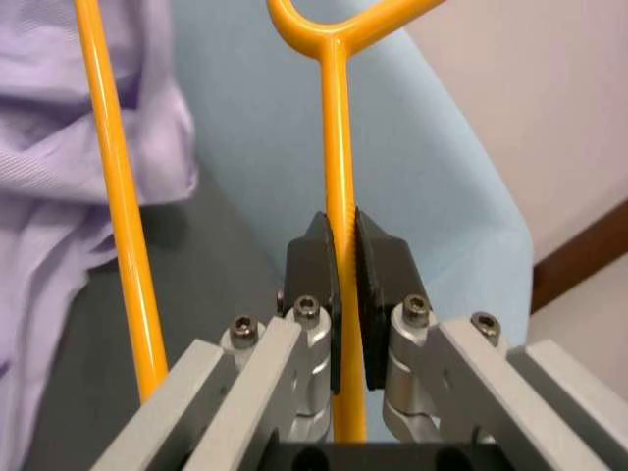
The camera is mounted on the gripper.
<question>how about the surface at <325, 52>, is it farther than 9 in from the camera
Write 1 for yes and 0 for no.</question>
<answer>0</answer>
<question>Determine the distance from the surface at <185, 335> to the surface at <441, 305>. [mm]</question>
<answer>It's about 370 mm.</answer>
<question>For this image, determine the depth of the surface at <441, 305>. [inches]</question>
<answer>Estimated at 19.4 in.</answer>
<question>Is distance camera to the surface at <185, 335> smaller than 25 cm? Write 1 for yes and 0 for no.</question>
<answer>0</answer>
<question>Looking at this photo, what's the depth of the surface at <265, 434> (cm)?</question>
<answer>It's about 6.2 cm away.</answer>
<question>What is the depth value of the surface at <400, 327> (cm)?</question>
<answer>The surface at <400, 327> sits about 8.8 cm away.</answer>
